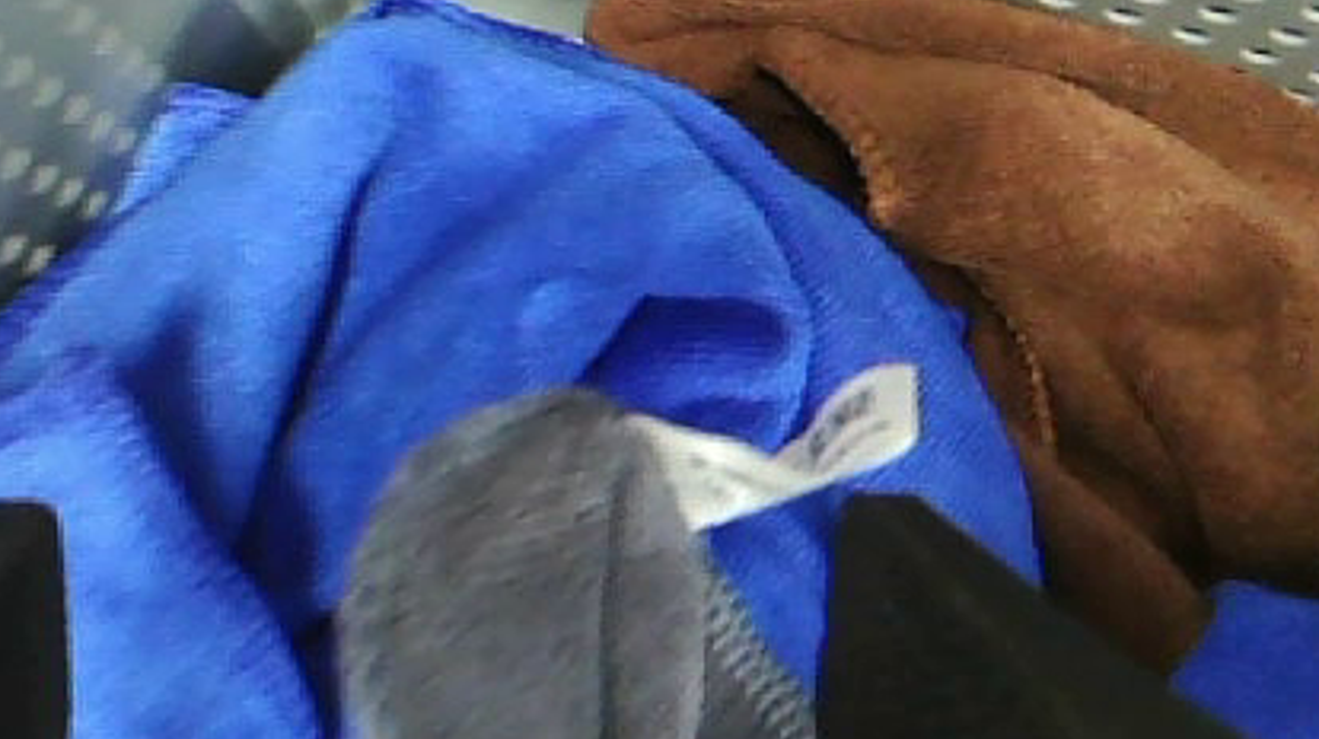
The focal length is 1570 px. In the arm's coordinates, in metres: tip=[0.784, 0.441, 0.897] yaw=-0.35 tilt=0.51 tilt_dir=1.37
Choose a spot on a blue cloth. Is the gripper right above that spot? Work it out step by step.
Blue cloth: pixel (447, 237)
Where the gripper would land: (462, 564)
Error right in the picture ≈ -0.005 m
Error up in the picture ≈ 0.039 m
Picture right, in the arm's axes = (cos(yaw), sin(yaw)) = (cos(-0.35), sin(-0.35)) = (0.939, -0.343)
Picture up, in the arm's axes = (-sin(yaw), cos(yaw)) = (0.343, 0.939)
Move = error right · picture right + error up · picture up = -0.005 · (0.939, -0.343) + 0.039 · (0.343, 0.939) = (0.009, 0.038) m
New position = tip + move = (0.784, 0.441) + (0.009, 0.038) = (0.793, 0.479) m
Distance to move = √(0.009² + 0.038²) = 0.039 m
Lined up (within 0.02 m)? 0.039 ≥ 0.02, so no
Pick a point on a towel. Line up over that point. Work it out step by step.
Towel: pixel (527, 699)
Where the gripper would land: (462, 564)
Error right in the picture ≈ 0.007 m
Error up in the picture ≈ -0.013 m
Picture right, in the arm's axes = (cos(yaw), sin(yaw)) = (cos(-0.35), sin(-0.35)) = (0.939, -0.343)
Picture up, in the arm's axes = (-sin(yaw), cos(yaw)) = (0.343, 0.939)
Move = error right · picture right + error up · picture up = 0.007 · (0.939, -0.343) + (-0.013) · (0.343, 0.939) = (0.002, -0.015) m
New position = tip + move = (0.784, 0.441) + (0.002, -0.015) = (0.786, 0.426) m
Distance to move = √(0.002² + (-0.015)²) = 0.015 m
Lined up already (within 0.02 m)? 0.015 < 0.02, so yes
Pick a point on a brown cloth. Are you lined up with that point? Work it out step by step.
Brown cloth: pixel (1084, 205)
Where the gripper would land: (462, 564)
Error right in the picture ≈ 0.090 m
Error up in the picture ≈ 0.048 m
Picture right, in the arm's axes = (cos(yaw), sin(yaw)) = (cos(-0.35), sin(-0.35)) = (0.939, -0.343)
Picture up, in the arm's axes = (-sin(yaw), cos(yaw)) = (0.343, 0.939)
Move = error right · picture right + error up · picture up = 0.090 · (0.939, -0.343) + 0.048 · (0.343, 0.939) = (0.101, 0.014) m
New position = tip + move = (0.784, 0.441) + (0.101, 0.014) = (0.885, 0.455) m
Distance to move = √(0.101² + 0.014²) = 0.102 m
Lined up (within 0.02 m)? 0.102 ≥ 0.02, so no
